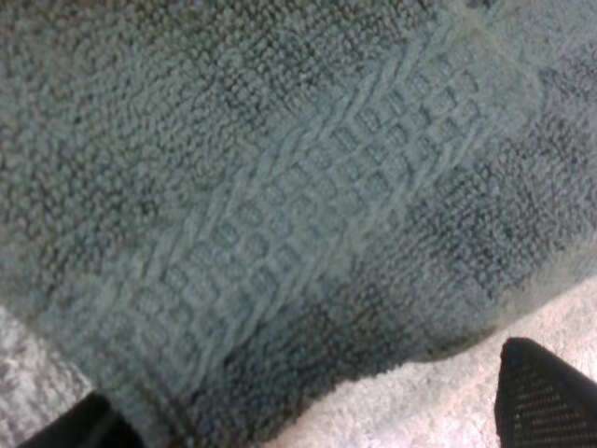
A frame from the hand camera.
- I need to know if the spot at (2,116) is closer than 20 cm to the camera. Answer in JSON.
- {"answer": true}
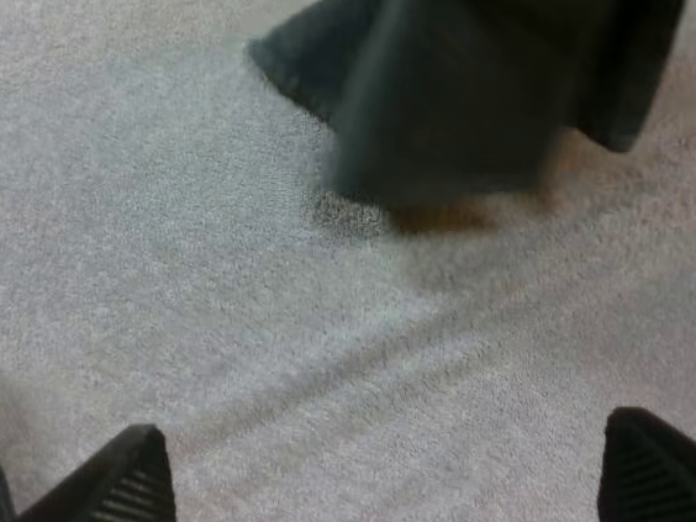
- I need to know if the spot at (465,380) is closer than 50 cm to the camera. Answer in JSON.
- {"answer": true}
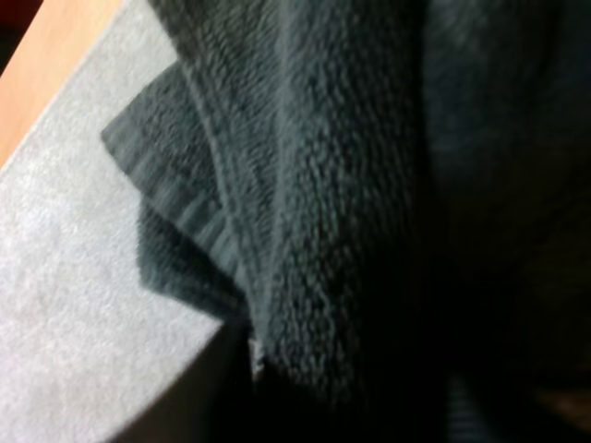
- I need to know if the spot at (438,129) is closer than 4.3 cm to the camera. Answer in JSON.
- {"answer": false}
